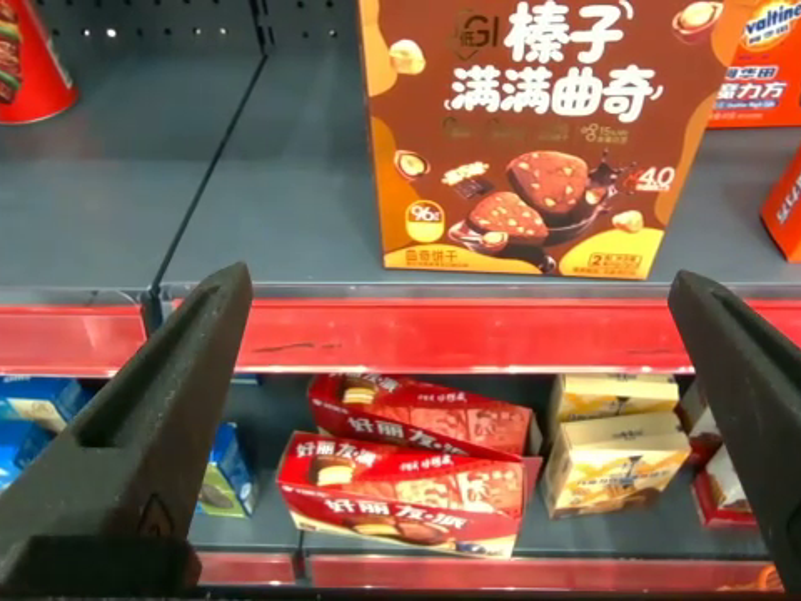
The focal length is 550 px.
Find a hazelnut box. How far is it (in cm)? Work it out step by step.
Pixel: (541, 97)
Opposite edges: (371, 139), (700, 139)
Apparent span = 700 - 371 = 329 px
Physical span ≈ 13.0 cm
Distance from the camera = focal length · physical span / apparent span = 550 · 13.0 / 329 = 21.7 cm
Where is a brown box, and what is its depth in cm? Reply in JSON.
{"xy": [619, 456], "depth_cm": 52.3}
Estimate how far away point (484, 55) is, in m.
0.195
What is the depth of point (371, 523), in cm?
55.1
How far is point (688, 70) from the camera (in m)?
0.194
